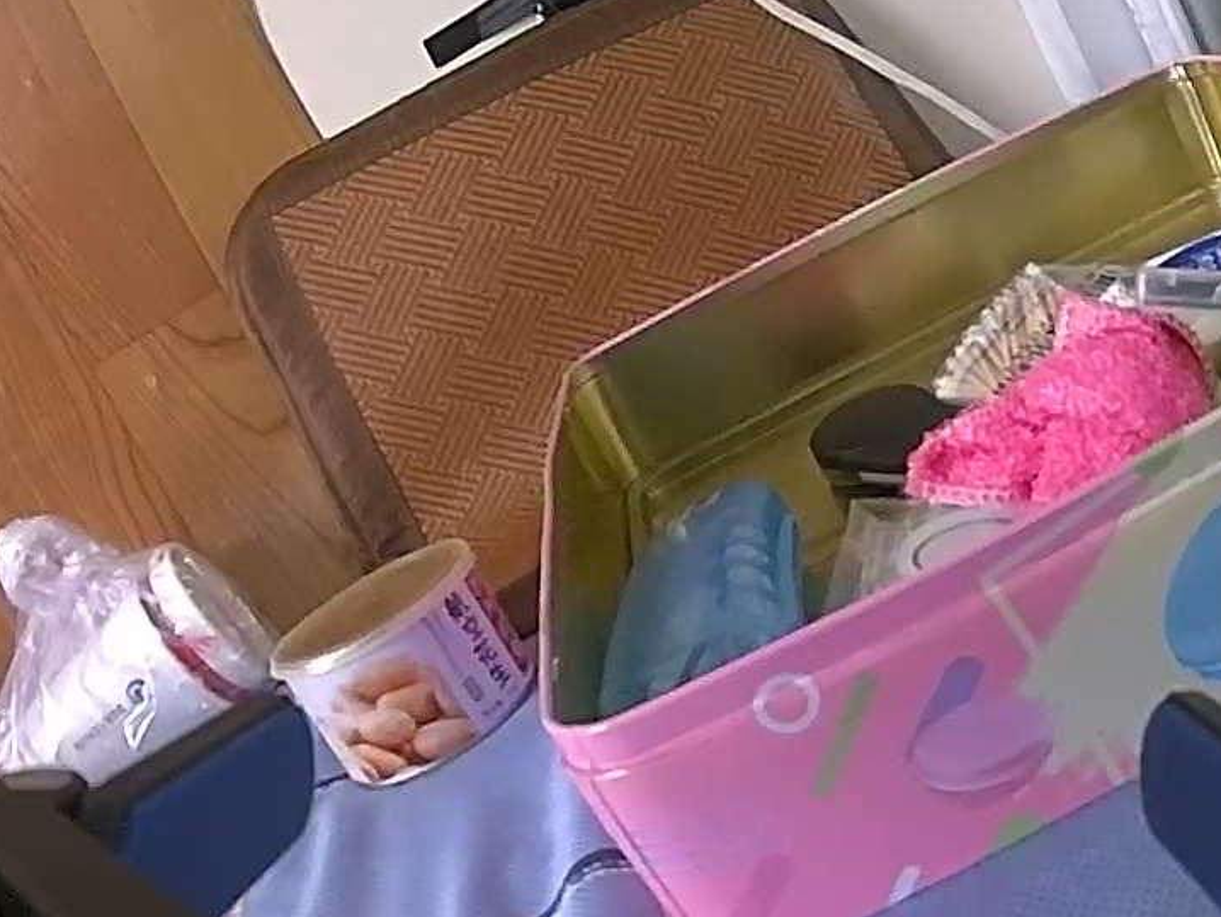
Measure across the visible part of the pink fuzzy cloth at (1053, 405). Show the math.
Actual size ≈ 8.2 cm
Edge pixels: (908, 498), (1175, 328)
Apparent size = √((1175 - 908)² + (498 - 328)²) = 317 px
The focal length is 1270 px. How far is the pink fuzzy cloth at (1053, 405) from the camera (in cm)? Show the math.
Depth = focal length · actual size / apparent size = 1270 · 8.2 / 317 = 32.9 cm
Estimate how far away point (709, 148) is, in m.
0.664
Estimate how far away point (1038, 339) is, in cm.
40.5
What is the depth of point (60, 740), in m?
0.549
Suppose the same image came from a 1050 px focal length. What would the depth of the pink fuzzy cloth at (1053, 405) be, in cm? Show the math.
Depth = focal length · actual size / apparent size = 1050 · 8.2 / 317 = 27.2 cm
